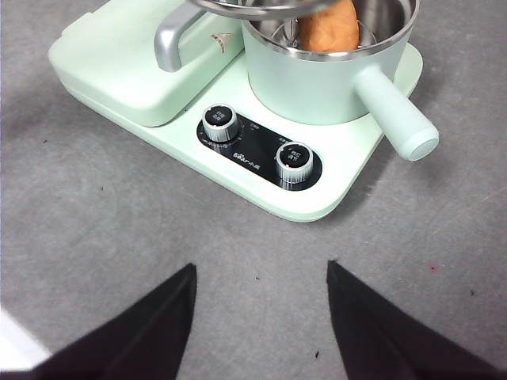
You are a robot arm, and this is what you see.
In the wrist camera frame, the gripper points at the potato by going up.
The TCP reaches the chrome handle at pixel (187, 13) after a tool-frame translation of 2.7 inches left, 4.1 inches up and 10.8 inches forward.
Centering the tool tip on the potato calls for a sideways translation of 2.3 inches right.
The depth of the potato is 12.0 inches.
